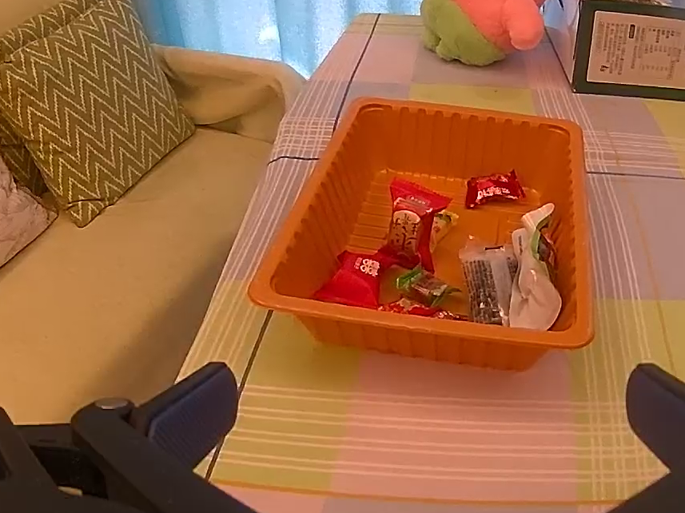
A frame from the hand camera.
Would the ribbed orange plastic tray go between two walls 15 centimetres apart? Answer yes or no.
No
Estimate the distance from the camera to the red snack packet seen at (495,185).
54.5 centimetres
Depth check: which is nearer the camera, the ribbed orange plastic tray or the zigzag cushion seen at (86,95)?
The ribbed orange plastic tray
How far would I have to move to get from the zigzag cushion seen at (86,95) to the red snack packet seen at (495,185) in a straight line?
89.0 centimetres
